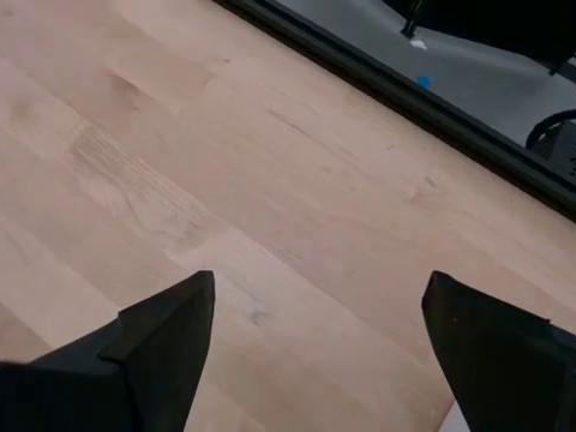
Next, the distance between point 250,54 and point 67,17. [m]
0.173 metres
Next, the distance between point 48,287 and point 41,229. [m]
0.045 metres
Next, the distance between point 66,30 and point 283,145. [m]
0.228 metres
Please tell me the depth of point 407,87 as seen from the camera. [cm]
31.4 centimetres
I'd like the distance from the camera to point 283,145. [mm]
312 millimetres
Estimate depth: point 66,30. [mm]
345 millimetres
